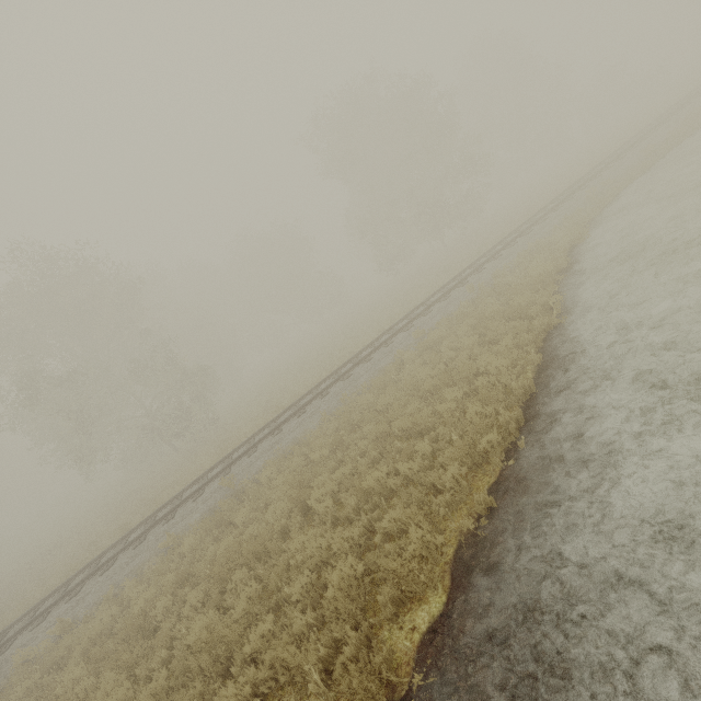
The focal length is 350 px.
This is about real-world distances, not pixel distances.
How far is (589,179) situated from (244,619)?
25.3m

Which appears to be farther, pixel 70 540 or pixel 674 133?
pixel 70 540

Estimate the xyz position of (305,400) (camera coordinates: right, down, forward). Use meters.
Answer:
(-2.11, 2.32, 16.30)

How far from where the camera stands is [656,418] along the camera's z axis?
5.36 m

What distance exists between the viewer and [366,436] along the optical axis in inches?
404

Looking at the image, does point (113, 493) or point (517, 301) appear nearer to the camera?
point (517, 301)

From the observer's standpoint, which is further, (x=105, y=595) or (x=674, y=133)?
(x=674, y=133)

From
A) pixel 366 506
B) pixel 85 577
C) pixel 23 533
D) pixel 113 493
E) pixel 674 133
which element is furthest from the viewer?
pixel 23 533

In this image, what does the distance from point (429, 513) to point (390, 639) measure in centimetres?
176

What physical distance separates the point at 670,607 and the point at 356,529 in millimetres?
4240

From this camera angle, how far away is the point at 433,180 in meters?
33.9

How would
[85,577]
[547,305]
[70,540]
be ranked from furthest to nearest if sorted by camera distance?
[70,540] > [85,577] > [547,305]

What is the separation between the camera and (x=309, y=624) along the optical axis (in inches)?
217

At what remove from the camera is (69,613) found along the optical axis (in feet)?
37.1

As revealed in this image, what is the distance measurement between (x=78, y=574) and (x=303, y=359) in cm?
1978

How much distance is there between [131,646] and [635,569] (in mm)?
9803
